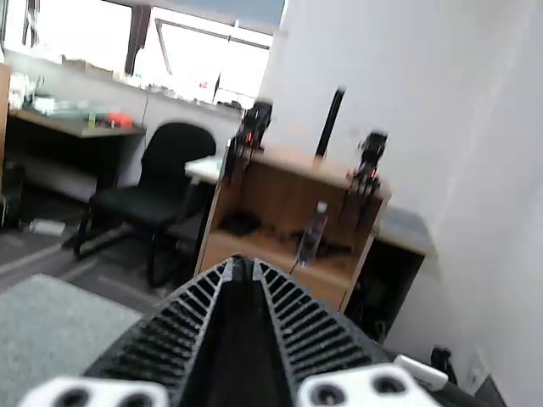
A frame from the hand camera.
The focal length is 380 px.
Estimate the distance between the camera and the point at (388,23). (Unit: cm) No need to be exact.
118 centimetres.
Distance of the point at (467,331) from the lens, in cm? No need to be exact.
114 centimetres.
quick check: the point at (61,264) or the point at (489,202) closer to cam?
The point at (489,202).
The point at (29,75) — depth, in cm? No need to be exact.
183 centimetres.
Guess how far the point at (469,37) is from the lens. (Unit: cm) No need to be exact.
114 centimetres.
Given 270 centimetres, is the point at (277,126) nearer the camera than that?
Yep.
